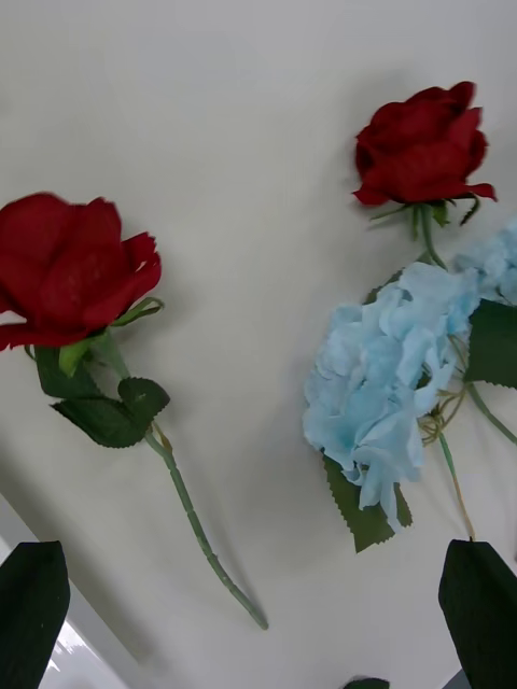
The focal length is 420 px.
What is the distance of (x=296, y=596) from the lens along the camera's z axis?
1.021 ft

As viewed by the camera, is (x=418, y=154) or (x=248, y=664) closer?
(x=418, y=154)

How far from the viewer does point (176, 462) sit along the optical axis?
0.273 metres

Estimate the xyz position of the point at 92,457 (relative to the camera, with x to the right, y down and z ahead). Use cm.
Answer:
(-10.0, 6.9, 25.7)

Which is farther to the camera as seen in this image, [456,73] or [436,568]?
[436,568]

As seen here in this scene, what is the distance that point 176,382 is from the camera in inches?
10.59

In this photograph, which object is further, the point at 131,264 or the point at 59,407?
the point at 59,407

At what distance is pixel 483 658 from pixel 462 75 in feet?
1.218

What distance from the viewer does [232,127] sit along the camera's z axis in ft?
0.873

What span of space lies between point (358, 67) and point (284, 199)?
0.109 m

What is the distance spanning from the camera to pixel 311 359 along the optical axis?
0.976 feet

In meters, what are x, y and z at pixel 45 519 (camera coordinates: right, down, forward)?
(-0.126, 0.105, 0.252)

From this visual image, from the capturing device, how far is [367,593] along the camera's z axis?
33.2 cm

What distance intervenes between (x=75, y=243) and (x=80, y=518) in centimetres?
17.1

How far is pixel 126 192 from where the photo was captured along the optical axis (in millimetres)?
250

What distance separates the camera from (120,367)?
0.251 m

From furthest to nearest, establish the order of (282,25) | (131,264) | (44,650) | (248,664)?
(248,664) > (282,25) > (131,264) > (44,650)

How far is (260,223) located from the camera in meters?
0.277

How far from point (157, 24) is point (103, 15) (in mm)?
30

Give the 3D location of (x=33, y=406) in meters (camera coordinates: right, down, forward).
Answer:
(-0.129, 0.036, 0.244)

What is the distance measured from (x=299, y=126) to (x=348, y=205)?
62 millimetres

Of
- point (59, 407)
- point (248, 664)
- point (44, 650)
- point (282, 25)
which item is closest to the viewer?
point (44, 650)

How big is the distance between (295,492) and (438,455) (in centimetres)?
12.8
